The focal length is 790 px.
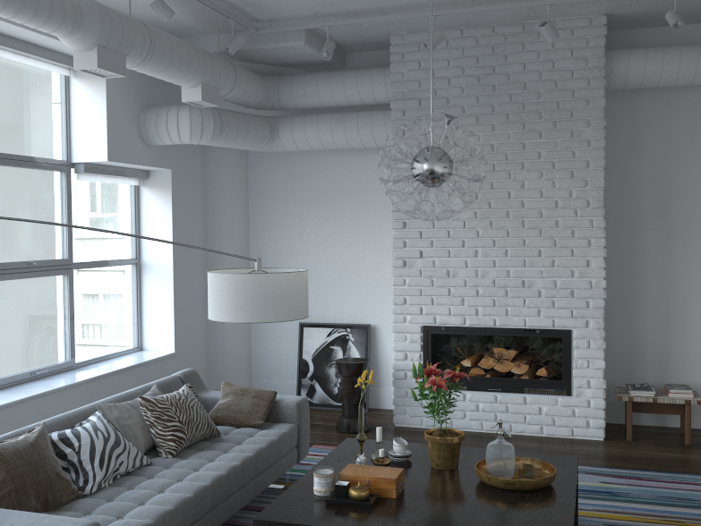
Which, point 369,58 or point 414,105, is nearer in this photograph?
point 414,105

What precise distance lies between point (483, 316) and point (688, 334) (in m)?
1.67

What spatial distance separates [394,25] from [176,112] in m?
1.83

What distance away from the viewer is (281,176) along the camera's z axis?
740 centimetres

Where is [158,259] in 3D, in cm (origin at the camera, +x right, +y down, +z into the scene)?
(-165, -3, 681)

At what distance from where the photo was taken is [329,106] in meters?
6.85

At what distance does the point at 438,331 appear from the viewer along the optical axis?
6.44 meters

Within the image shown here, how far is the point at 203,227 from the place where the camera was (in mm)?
7306

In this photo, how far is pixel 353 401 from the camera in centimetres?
636

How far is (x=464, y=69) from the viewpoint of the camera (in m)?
6.28

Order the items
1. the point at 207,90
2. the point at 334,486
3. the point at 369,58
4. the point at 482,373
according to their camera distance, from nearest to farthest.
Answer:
the point at 334,486
the point at 207,90
the point at 482,373
the point at 369,58

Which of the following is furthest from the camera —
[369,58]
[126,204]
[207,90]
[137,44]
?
[126,204]

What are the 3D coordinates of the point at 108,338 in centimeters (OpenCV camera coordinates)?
(-1203, 376, 3928)

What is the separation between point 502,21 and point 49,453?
452cm

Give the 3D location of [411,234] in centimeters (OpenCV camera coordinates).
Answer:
(49, -23, 645)

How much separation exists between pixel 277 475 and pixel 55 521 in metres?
1.89

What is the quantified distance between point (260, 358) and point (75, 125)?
2.81 metres

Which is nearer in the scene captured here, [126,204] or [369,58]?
[369,58]

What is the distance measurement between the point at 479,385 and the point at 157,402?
113 inches

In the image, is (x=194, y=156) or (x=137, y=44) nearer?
(x=137, y=44)

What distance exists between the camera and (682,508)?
4.61 metres

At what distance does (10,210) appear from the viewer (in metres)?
23.8

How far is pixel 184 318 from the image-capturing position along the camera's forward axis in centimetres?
698
